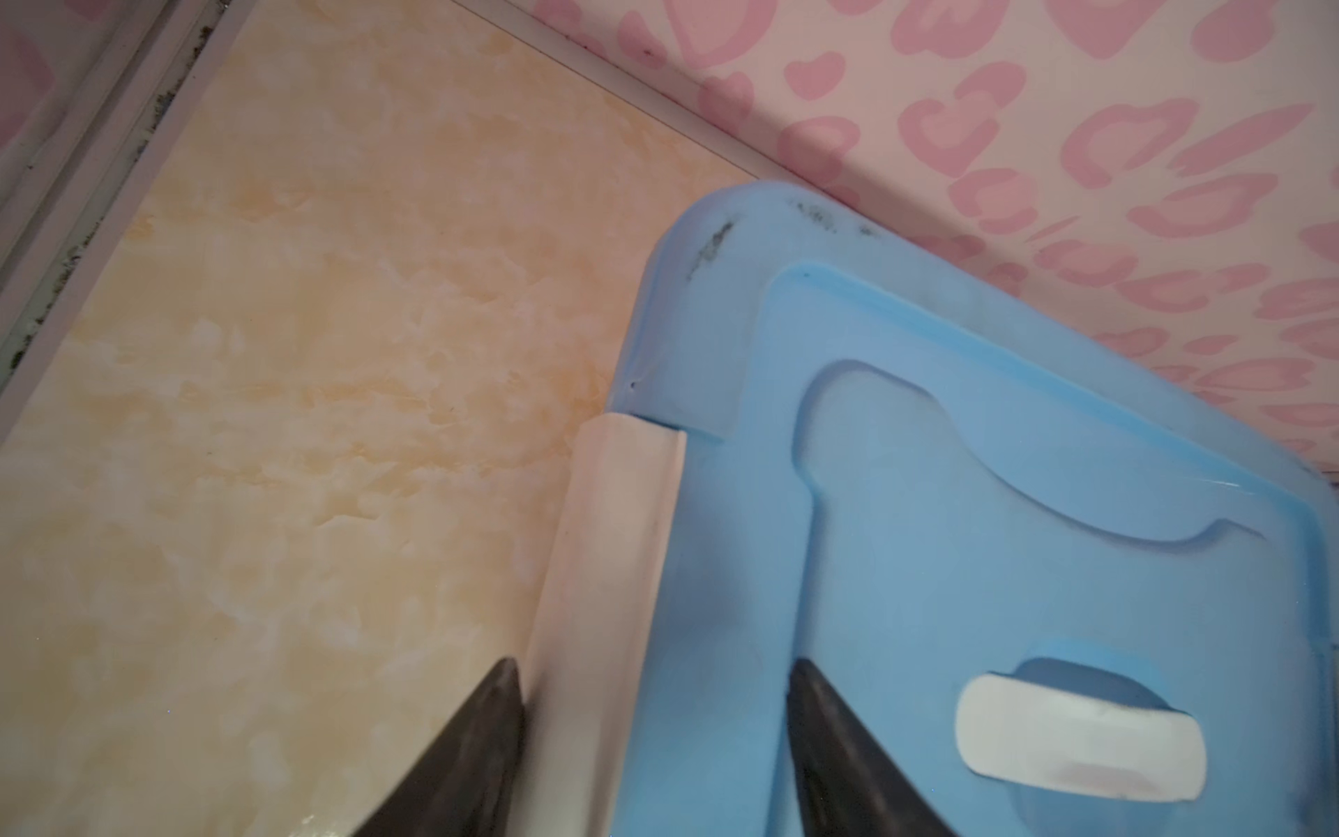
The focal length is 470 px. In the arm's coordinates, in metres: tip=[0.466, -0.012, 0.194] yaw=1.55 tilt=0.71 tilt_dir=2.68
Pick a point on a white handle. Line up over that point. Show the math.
White handle: at (1079, 740)
Spot straight below the gripper: (647, 686)
Error right in the image ≈ 0.130 m
Error up in the image ≈ -0.028 m
Image right, in the arm's axes = (cos(yaw), sin(yaw)) = (cos(1.55), sin(1.55)) = (0.021, 1.000)
Image up, in the arm's axes = (-sin(yaw), cos(yaw)) = (-1.000, 0.021)
Move = error right × image right + error up × image up = 0.130 × (0.021, 1.000) + (-0.028) × (-1.000, 0.021) = (0.031, 0.129) m
Goal = tip + move = (0.466, -0.012) + (0.031, 0.129) = (0.497, 0.117) m
Length of the move = √(0.031² + 0.129²) = 0.133 m
Lined up before moving (within 0.02 m)? 0.133 ≥ 0.02, so no
